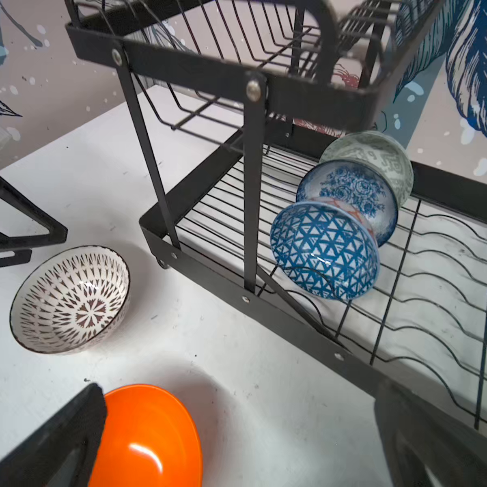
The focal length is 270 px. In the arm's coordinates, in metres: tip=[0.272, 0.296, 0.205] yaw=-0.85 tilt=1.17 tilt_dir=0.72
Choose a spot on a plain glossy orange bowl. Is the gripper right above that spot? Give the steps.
Plain glossy orange bowl: pixel (148, 438)
Where the gripper would land: (239, 452)
Gap right in the image ≈ -0.079 m
Gap up in the image ≈ 0.008 m
Image right, in the arm's axes = (cos(yaw), sin(yaw)) = (cos(-0.85), sin(-0.85)) = (0.660, -0.751)
Image up, in the arm's axes = (-sin(yaw), cos(yaw)) = (0.751, 0.660)
Move = gap right * image right + gap up * image up = -0.079 * (0.660, -0.751) + 0.008 * (0.751, 0.660) = (-0.046, 0.065) m
New position = tip + move = (0.272, 0.296) + (-0.046, 0.065) = (0.226, 0.361) m
Distance to move = sqrt((-0.046)^2 + 0.065^2) = 0.080 m
Lined up (within 0.02 m)? 0.080 >= 0.02, so no
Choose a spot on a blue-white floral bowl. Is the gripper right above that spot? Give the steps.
Blue-white floral bowl: pixel (346, 190)
Where the gripper would land: (239, 452)
Gap right in the image ≈ 0.128 m
Gap up in the image ≈ 0.229 m
Image right, in the arm's axes = (cos(yaw), sin(yaw)) = (cos(-0.85), sin(-0.85)) = (0.660, -0.751)
Image up, in the arm's axes = (-sin(yaw), cos(yaw)) = (0.751, 0.660)
Move = gap right * image right + gap up * image up = 0.128 * (0.660, -0.751) + 0.229 * (0.751, 0.660) = (0.256, 0.055) m
New position = tip + move = (0.272, 0.296) + (0.256, 0.055) = (0.528, 0.351) m
Distance to move = sqrt(0.256^2 + 0.055^2) = 0.262 m
Lined up (within 0.02 m)? 0.262 >= 0.02, so no
